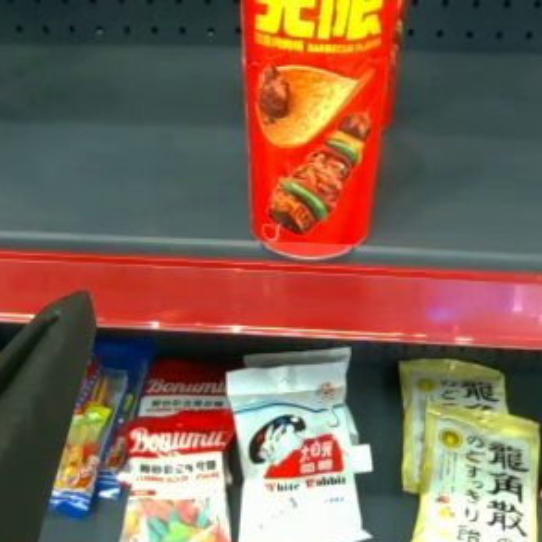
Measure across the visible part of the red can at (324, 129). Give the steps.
Real size ≈ 6.0 cm
Edges: (248, 129), (380, 129)
Size in pixels = 380 - 248 = 132 px
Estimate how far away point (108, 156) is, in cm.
39.9
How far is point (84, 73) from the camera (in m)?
0.503
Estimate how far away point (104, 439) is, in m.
0.704
